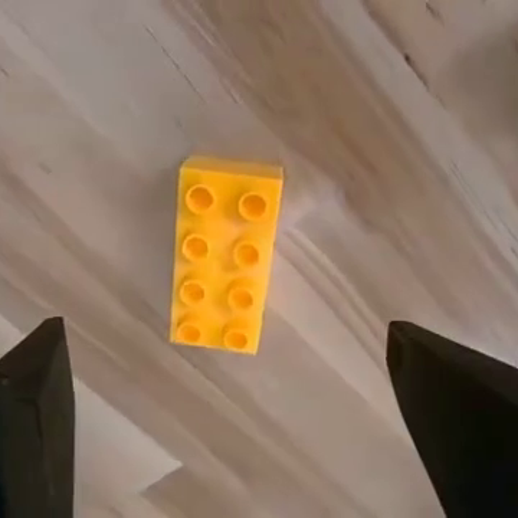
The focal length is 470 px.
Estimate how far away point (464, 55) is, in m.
0.14
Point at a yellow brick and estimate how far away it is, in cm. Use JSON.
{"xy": [228, 189], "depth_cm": 13.9}
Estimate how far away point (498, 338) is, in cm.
17.8
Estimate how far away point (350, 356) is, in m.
0.19
